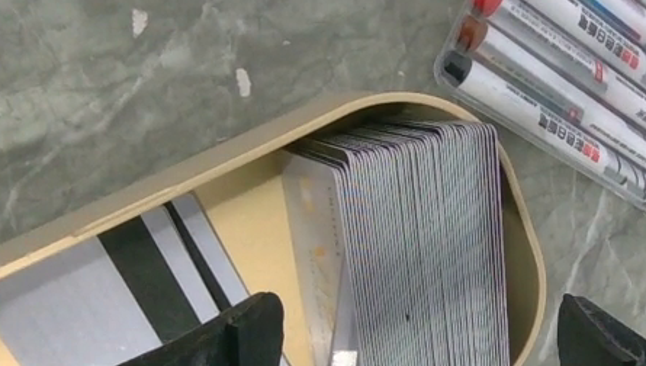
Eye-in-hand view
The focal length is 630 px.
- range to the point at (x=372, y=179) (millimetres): 154
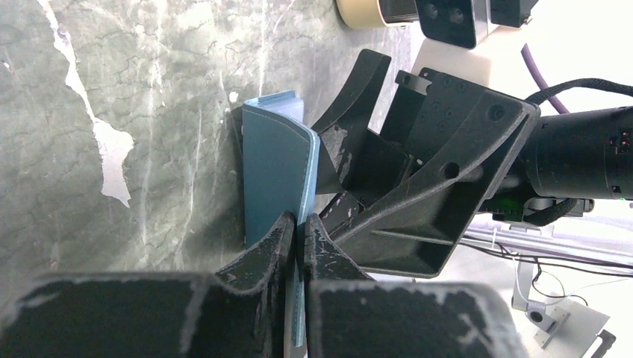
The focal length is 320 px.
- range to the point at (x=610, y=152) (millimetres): 176
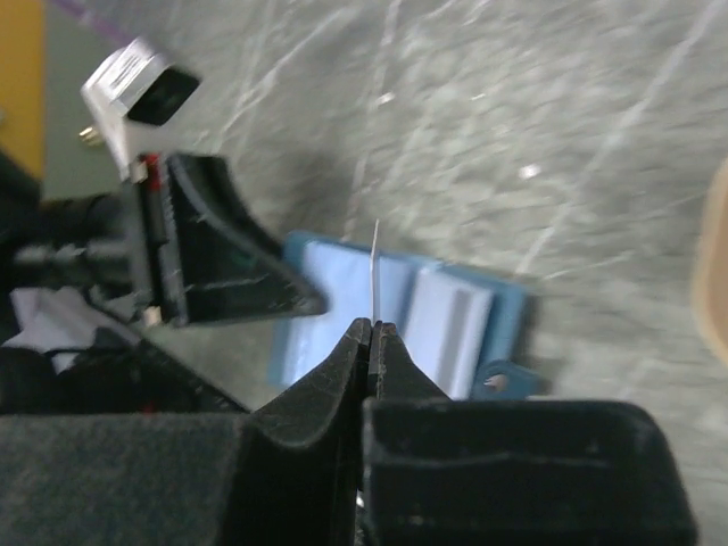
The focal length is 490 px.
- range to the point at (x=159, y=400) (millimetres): 477
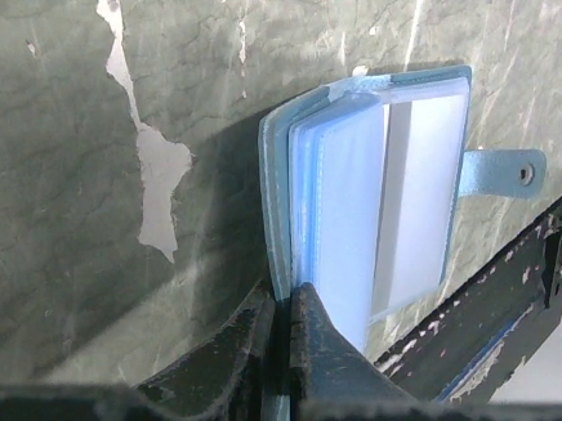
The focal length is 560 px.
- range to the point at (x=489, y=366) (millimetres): 350
